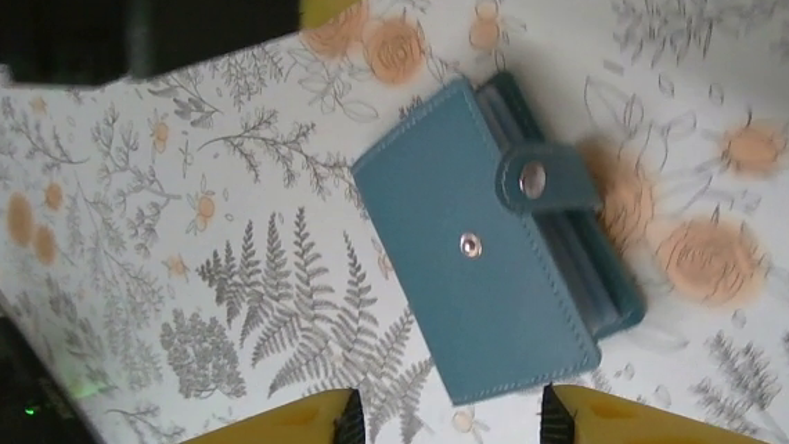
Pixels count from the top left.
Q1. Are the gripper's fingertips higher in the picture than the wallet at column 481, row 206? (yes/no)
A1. no

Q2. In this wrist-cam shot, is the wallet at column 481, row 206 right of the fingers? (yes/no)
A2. yes

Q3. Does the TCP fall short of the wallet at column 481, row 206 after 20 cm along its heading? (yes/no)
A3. no

